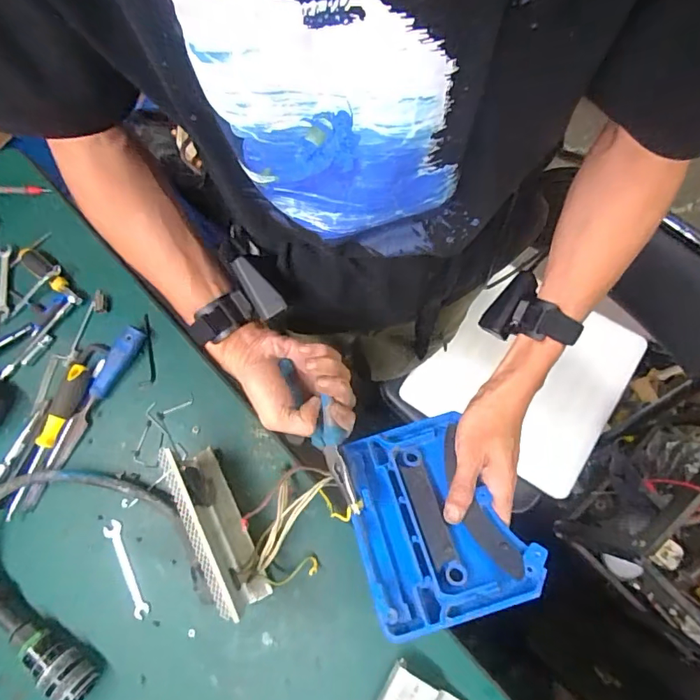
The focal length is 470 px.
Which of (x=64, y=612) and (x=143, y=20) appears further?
(x=64, y=612)

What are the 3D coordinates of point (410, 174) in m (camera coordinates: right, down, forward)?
(0.040, -0.116, 0.311)

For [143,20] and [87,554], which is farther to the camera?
[87,554]

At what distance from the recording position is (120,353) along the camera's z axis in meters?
0.655

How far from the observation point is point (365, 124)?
10.87 inches

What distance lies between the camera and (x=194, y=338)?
2.241 feet

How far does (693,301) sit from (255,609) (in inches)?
29.22

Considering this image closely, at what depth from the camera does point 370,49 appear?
0.770 ft

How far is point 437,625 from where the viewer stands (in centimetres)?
38.1

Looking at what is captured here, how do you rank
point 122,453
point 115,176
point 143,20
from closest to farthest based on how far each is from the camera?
1. point 143,20
2. point 115,176
3. point 122,453

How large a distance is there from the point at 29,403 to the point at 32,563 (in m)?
0.210

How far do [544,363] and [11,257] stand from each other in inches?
29.82

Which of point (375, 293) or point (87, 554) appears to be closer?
point (375, 293)

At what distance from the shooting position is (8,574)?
1.947ft

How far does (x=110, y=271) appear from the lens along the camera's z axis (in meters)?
0.704

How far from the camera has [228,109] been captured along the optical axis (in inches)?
11.38

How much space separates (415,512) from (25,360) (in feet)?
1.932

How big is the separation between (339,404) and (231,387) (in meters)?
0.269

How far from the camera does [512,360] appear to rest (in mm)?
441

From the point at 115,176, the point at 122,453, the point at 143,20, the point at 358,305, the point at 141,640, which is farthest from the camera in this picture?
the point at 122,453

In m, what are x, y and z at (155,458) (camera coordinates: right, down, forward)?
(-0.260, 0.145, 0.631)

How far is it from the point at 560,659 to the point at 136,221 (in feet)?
3.471

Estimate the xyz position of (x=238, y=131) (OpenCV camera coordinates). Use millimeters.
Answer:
(-72, -142, 306)
